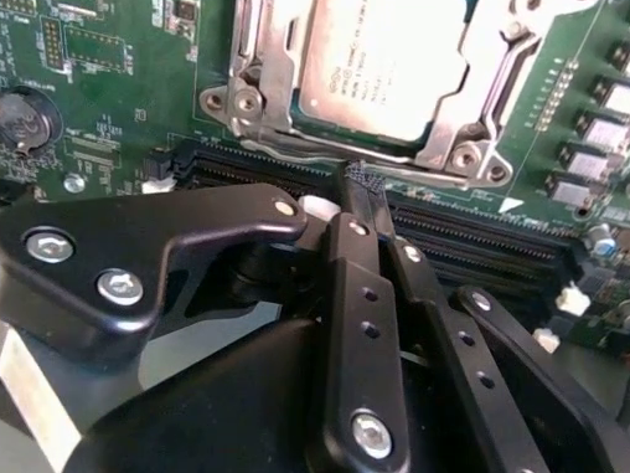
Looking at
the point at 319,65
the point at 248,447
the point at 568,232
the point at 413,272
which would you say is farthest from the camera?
the point at 568,232

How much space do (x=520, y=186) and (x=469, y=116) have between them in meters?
0.034

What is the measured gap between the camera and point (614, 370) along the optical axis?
18.9 centimetres

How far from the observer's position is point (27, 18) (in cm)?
15.2

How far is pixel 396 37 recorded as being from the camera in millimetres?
130

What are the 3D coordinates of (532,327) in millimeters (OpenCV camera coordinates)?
(78, 32, 176)

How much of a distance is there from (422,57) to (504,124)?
0.105ft

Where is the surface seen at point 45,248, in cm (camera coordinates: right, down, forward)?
(-4.0, 0.2, 7.2)

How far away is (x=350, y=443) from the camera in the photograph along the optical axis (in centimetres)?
6.1

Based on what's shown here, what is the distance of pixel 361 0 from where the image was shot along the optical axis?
12.6 centimetres

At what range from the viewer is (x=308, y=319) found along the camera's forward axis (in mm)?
91

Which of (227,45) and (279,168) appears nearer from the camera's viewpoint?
(227,45)

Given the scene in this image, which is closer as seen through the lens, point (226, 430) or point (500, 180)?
point (226, 430)

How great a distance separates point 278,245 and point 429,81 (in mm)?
67

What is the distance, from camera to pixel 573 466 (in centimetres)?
9.0

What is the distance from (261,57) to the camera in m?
0.141

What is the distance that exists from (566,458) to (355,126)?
0.324ft

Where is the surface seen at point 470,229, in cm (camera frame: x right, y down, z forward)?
(5.3, -0.3, 16.8)

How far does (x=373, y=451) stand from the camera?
0.062 metres

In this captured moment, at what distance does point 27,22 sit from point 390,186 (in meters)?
0.128

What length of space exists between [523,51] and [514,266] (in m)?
0.076

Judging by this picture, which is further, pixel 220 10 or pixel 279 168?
pixel 279 168

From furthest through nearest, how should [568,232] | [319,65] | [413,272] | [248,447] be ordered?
1. [568,232]
2. [319,65]
3. [413,272]
4. [248,447]
